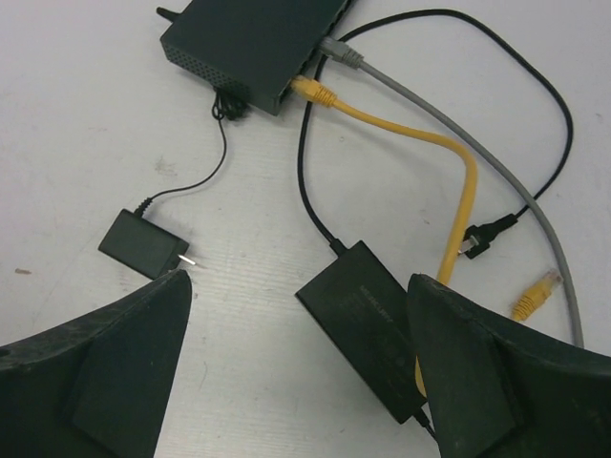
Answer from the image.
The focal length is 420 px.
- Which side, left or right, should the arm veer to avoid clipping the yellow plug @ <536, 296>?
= left
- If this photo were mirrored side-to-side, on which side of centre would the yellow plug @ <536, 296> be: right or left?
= left
